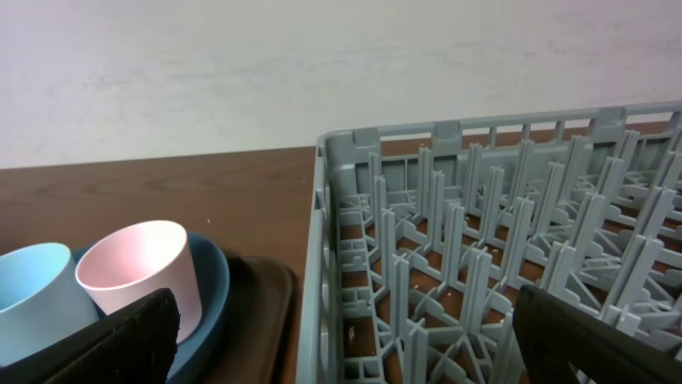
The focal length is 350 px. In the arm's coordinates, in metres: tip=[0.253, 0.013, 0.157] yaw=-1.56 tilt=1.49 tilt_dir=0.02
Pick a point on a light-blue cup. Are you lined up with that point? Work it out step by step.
Light-blue cup: at (48, 310)
Where the gripper would land if lowered straight down: below the image
Gap right in the image ≈ -0.207 m
Gap up in the image ≈ 0.095 m
Image right, in the arm's axes = (cos(yaw), sin(yaw)) = (cos(-1.56), sin(-1.56)) = (0.011, -1.000)
Image up, in the arm's axes = (-sin(yaw), cos(yaw)) = (1.000, 0.011)
Move = gap right * image right + gap up * image up = -0.207 * (0.011, -1.000) + 0.095 * (1.000, 0.011) = (0.093, 0.208) m
New position = tip + move = (0.253, 0.013) + (0.093, 0.208) = (0.346, 0.221) m
Distance to move = sqrt(0.093^2 + 0.208^2) = 0.228 m
Lined up (within 0.02 m)? 0.228 >= 0.02, so no
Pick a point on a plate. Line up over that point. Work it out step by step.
Plate: at (197, 347)
Where the gripper would land if lowered straight down: below the image
Gap right in the image ≈ -0.108 m
Gap up in the image ≈ 0.082 m
Image right, in the arm's axes = (cos(yaw), sin(yaw)) = (cos(-1.56), sin(-1.56)) = (0.011, -1.000)
Image up, in the arm's axes = (-sin(yaw), cos(yaw)) = (1.000, 0.011)
Move = gap right * image right + gap up * image up = -0.108 * (0.011, -1.000) + 0.082 * (1.000, 0.011) = (0.081, 0.109) m
New position = tip + move = (0.253, 0.013) + (0.081, 0.109) = (0.334, 0.122) m
Distance to move = sqrt(0.081^2 + 0.109^2) = 0.136 m
Already lined up (within 0.02 m)? 0.136 >= 0.02, so no
